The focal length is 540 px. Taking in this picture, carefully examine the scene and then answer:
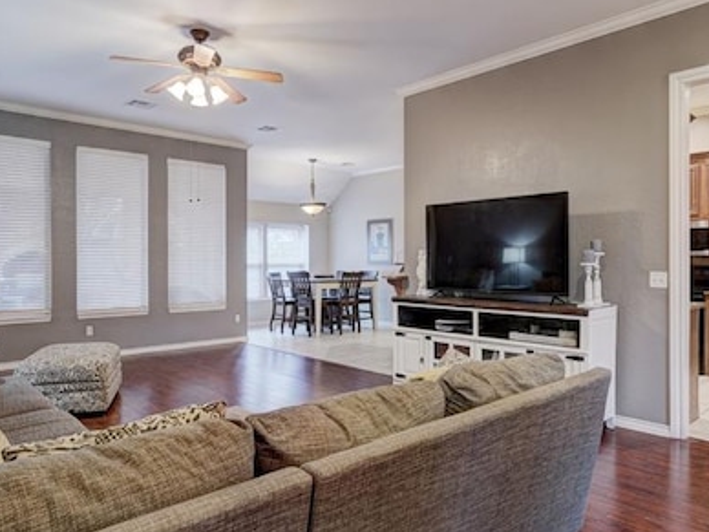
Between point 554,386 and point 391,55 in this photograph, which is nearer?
point 554,386

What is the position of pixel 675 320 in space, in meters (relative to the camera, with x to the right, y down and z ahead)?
(2.14, 0.37, 3.57)

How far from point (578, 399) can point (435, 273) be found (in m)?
2.81

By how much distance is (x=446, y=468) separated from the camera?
59.2 inches

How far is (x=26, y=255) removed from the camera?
236 inches

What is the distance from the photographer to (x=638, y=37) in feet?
12.3

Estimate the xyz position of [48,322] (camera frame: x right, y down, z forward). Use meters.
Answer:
(-3.47, 0.64, 6.13)

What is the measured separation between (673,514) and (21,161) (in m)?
6.61

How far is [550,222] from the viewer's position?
397cm

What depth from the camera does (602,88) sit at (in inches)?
155

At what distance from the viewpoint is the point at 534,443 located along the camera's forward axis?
5.91 ft

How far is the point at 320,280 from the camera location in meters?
8.72

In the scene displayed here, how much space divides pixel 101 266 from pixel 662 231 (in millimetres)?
5892

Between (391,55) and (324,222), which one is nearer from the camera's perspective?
(391,55)

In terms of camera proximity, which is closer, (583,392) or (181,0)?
(583,392)

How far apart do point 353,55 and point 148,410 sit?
10.8ft

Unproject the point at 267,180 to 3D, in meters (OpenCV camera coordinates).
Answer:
(-1.55, -1.54, 9.67)

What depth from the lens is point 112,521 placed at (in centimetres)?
101

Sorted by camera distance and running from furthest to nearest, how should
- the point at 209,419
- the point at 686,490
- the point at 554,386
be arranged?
1. the point at 686,490
2. the point at 554,386
3. the point at 209,419

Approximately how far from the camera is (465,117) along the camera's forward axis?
485cm

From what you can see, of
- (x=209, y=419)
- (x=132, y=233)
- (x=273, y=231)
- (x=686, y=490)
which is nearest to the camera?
(x=209, y=419)

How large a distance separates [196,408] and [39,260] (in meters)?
5.53

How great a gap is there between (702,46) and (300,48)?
9.27 feet
